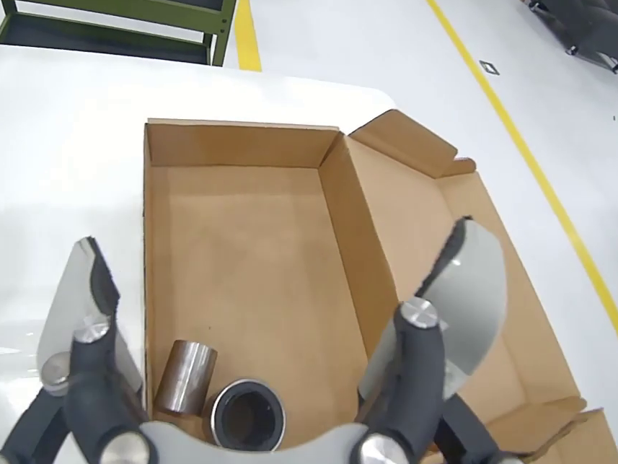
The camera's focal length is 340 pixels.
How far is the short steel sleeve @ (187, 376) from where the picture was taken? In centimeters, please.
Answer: about 25.8 cm
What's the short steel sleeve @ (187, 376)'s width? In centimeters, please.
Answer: about 3.5 cm
